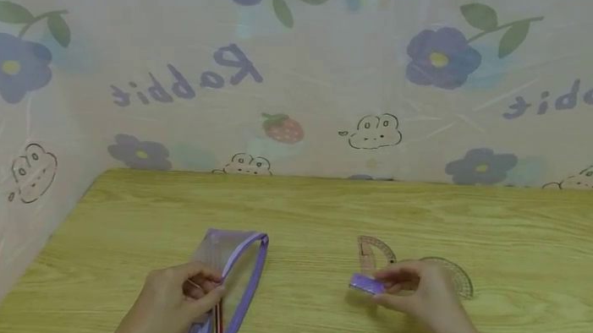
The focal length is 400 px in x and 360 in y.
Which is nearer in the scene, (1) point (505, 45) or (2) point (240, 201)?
(1) point (505, 45)

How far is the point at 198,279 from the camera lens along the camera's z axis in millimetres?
527

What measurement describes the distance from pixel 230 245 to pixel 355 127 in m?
0.288

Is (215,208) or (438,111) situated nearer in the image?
(438,111)

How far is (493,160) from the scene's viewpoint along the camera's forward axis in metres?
0.667

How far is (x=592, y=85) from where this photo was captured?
0.531 m

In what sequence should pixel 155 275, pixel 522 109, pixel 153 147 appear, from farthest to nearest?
pixel 153 147
pixel 522 109
pixel 155 275

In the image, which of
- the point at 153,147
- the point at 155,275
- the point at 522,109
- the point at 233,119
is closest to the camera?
the point at 155,275

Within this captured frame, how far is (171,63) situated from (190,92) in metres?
0.059

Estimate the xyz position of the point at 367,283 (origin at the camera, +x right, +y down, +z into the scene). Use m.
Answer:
(0.093, 0.168, 0.539)

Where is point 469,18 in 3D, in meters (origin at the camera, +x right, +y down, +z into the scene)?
(0.218, -0.207, 0.466)

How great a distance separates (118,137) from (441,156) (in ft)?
1.885

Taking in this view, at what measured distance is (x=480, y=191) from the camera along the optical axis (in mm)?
710

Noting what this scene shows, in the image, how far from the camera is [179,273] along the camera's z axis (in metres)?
0.479

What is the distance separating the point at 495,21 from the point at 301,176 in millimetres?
452

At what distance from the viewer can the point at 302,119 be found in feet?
2.122

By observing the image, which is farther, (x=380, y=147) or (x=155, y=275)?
(x=380, y=147)

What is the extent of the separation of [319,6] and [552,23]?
29.4 cm

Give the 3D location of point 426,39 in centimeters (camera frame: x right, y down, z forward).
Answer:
(17.5, -18.9, 50.4)

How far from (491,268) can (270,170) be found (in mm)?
412

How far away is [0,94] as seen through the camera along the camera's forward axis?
544 millimetres

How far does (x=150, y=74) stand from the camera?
594 millimetres

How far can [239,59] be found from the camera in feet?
1.850
